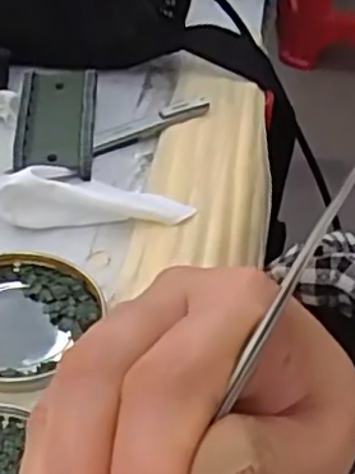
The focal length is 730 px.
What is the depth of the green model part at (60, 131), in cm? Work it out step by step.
Edges: (83, 70), (83, 180)
Physical size ≈ 6.4 cm
Size in pixels = 180 - 70 = 110 px
Distance from the camera = focal length × physical size / size in pixels = 730 × 6.4 / 110 = 42.5 cm
